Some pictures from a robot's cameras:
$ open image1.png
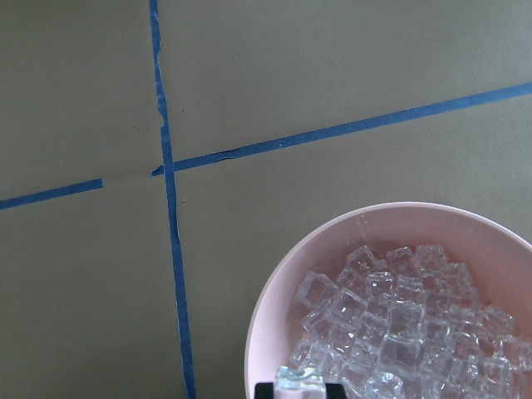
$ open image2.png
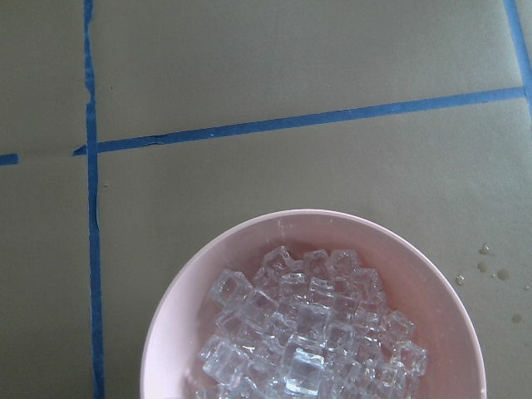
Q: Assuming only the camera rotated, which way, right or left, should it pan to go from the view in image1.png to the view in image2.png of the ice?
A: Right
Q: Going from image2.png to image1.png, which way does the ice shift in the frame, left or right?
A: Right
